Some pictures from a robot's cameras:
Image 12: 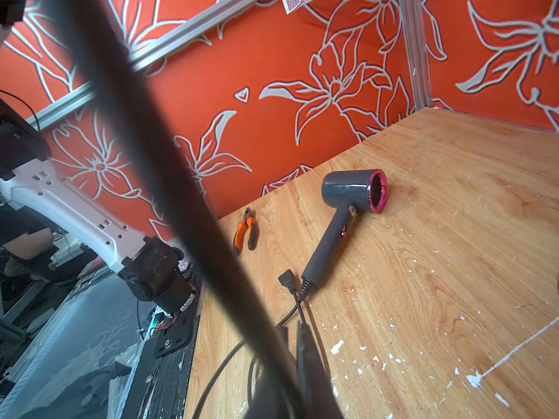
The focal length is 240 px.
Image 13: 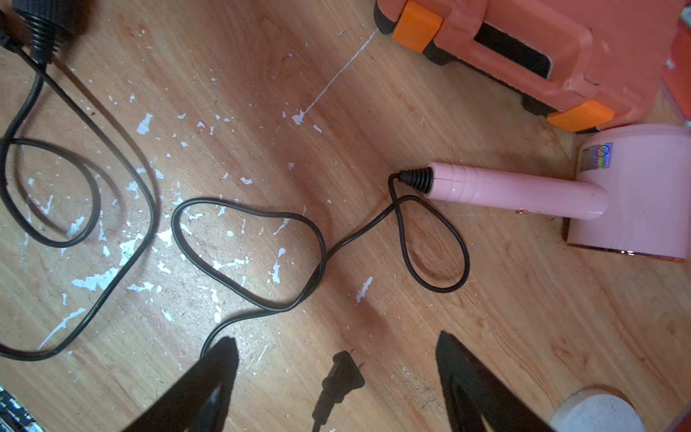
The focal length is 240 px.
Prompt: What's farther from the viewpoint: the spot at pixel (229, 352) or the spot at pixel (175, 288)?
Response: spot at pixel (175, 288)

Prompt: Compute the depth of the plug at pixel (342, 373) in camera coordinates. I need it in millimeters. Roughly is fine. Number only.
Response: 236

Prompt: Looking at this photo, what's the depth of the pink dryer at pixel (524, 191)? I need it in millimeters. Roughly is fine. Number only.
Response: 229

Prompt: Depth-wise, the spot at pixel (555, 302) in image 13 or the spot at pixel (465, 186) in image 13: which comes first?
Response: spot at pixel (465, 186) in image 13

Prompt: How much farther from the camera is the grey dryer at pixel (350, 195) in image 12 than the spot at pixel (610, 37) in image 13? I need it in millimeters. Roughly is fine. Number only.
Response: 217

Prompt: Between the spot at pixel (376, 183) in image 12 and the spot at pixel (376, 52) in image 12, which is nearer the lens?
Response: spot at pixel (376, 183) in image 12

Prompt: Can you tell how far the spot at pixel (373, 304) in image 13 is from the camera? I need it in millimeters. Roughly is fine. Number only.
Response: 251

